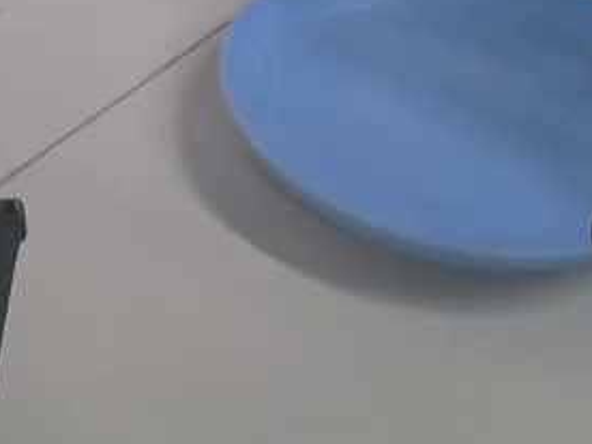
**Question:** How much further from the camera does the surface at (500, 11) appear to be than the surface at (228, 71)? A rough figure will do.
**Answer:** Approximately 61 millimetres.

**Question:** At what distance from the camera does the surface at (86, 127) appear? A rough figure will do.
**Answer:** Approximately 318 millimetres.

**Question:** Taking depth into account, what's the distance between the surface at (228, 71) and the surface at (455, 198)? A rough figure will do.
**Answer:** Approximately 96 millimetres.

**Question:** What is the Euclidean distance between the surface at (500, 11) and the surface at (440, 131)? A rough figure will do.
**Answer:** Approximately 88 millimetres.

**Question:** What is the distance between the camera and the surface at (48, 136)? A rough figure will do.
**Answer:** Approximately 314 millimetres.

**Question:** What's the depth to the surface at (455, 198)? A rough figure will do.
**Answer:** Approximately 297 millimetres.

